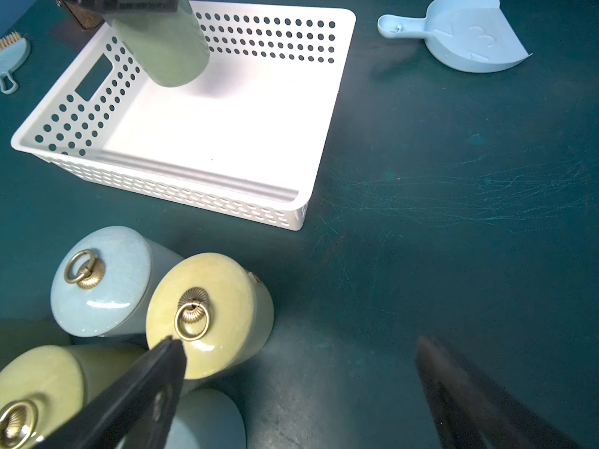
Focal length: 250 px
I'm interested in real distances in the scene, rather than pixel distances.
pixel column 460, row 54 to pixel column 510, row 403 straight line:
42.5 centimetres
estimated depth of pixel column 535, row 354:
23.8 centimetres
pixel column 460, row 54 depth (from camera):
34.9 centimetres
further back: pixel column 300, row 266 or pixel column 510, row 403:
pixel column 300, row 266
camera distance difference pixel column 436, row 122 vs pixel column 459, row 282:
7.2 centimetres
